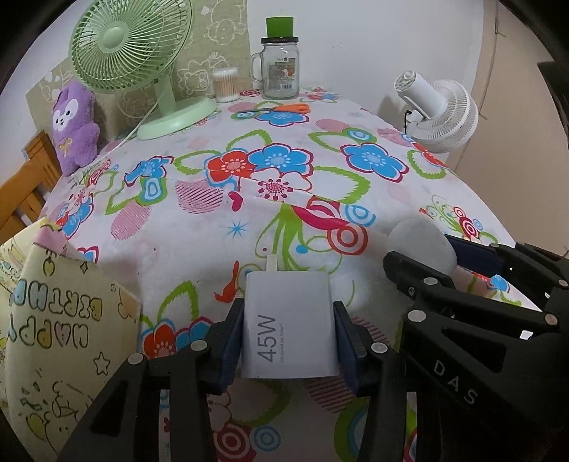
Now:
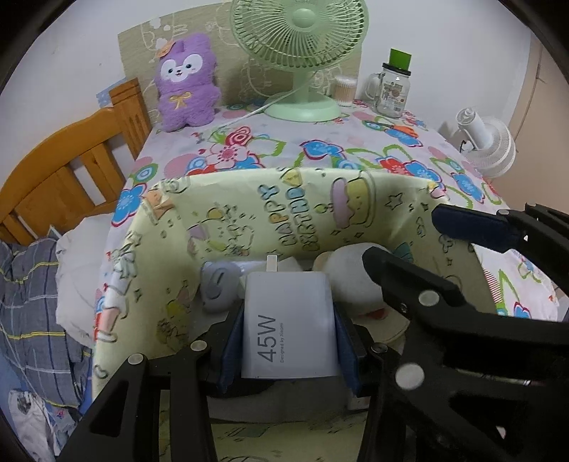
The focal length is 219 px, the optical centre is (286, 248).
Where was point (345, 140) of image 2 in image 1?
[186, 146]
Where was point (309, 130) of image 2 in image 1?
[156, 146]
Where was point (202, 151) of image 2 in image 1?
[70, 197]
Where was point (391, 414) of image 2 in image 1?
on the gripper
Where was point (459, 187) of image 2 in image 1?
[348, 164]
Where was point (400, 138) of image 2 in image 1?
[274, 119]
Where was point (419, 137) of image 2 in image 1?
[312, 111]
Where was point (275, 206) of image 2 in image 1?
[9, 275]
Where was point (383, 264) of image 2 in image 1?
on the gripper
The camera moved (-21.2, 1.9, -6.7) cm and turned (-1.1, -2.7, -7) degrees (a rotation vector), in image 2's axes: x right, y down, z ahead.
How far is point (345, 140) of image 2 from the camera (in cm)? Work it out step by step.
In image 1: (186, 146)
Lens distortion: too large to triangulate
Estimated depth ≈ 33.3 cm
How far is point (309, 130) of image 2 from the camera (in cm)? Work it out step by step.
In image 1: (156, 146)
Lens distortion: too large to triangulate
Estimated depth ≈ 35.0 cm
